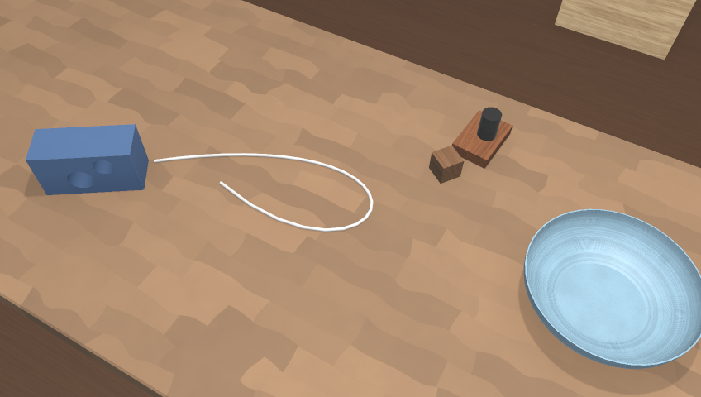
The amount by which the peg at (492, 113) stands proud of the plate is 32 millimetres.
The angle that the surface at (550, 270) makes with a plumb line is 65 deg.
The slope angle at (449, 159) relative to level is 0 deg.
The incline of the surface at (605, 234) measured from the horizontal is 40 deg.
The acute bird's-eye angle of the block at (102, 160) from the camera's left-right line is 5 deg.
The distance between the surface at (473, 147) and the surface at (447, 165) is 51 millimetres.
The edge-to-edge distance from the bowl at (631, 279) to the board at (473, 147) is 109 millimetres.
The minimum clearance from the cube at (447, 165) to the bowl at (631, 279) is 114 millimetres.
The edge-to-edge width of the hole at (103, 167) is 21 millimetres.
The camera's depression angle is 52 deg.
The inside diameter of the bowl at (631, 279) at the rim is 158 millimetres.
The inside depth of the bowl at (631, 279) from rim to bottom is 38 millimetres.
